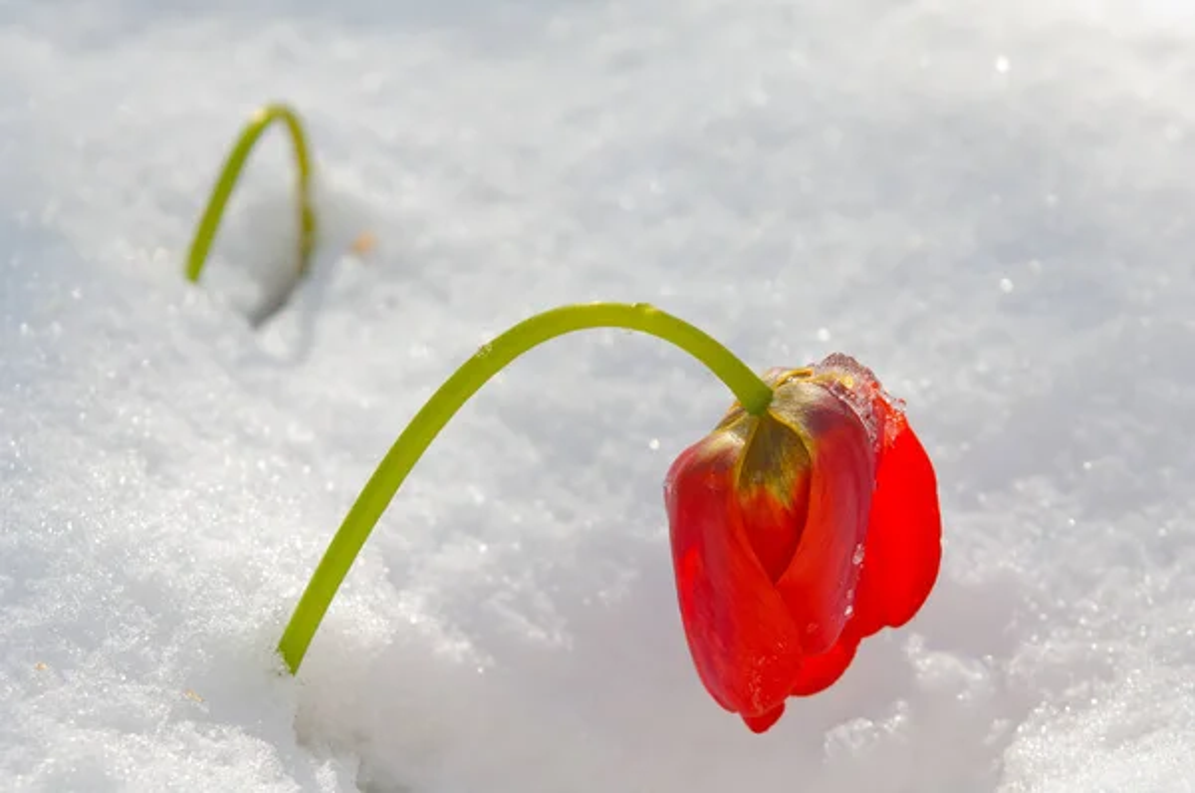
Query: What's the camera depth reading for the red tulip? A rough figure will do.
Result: 43cm
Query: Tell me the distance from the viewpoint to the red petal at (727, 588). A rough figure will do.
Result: 42cm
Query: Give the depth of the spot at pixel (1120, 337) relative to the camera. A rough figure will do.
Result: 54cm
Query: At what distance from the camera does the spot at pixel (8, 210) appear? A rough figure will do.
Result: 58cm
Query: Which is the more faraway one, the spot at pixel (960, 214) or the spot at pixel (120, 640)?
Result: The spot at pixel (960, 214)
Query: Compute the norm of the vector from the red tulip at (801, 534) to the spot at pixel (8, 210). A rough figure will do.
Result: 25cm
